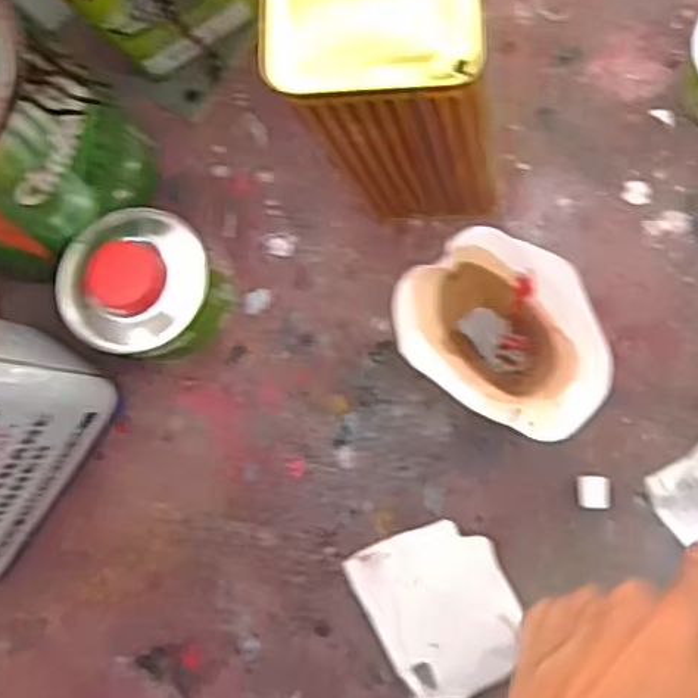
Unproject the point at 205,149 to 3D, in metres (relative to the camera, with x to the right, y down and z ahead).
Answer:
(-0.111, -0.159, 0.688)

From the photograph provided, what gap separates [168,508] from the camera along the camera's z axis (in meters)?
0.66

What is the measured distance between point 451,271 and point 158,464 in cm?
27.7

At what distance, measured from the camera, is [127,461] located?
0.66 meters

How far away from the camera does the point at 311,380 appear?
2.118ft

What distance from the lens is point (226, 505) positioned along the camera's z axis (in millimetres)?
643

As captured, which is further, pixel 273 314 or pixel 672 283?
pixel 273 314

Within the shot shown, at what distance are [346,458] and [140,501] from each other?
15.2cm

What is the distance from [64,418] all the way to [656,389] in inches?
15.74

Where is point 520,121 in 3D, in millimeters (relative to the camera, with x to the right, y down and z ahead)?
(132, -175, 635)

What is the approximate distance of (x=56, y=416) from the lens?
593 millimetres

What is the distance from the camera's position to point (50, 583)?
2.210 ft

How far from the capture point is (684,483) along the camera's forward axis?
0.57m

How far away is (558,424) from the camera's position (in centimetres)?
48.2

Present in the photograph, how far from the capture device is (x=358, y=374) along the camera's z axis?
63.9 cm

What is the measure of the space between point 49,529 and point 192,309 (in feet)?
0.63

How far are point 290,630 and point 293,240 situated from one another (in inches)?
10.96

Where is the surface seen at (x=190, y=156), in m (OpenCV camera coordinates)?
(-0.121, -0.152, 0.683)

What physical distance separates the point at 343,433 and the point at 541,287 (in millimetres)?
210
